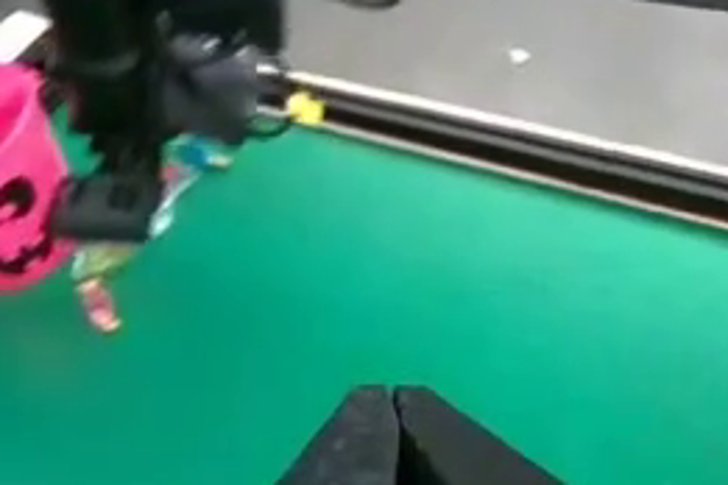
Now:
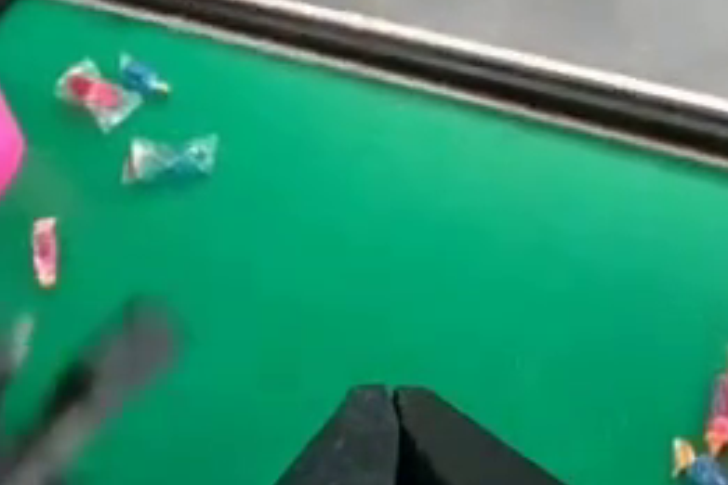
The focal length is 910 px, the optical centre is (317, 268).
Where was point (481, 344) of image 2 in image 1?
[526, 409]
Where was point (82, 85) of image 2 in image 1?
hidden
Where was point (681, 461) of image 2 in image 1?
out of view
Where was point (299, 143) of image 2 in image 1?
[349, 215]
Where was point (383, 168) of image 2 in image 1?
[430, 239]
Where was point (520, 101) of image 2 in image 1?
[563, 176]
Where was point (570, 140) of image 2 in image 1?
[613, 214]
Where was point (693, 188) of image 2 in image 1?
out of view
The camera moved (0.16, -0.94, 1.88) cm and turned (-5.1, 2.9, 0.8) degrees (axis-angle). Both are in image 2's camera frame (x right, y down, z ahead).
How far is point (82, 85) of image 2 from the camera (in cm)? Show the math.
Match in image 1: hidden, so can't triangulate
Depth by eye ≈ 68.7 cm
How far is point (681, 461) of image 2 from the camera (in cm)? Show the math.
Match in image 1: out of view, so can't triangulate
Depth by eye ≈ 42.9 cm
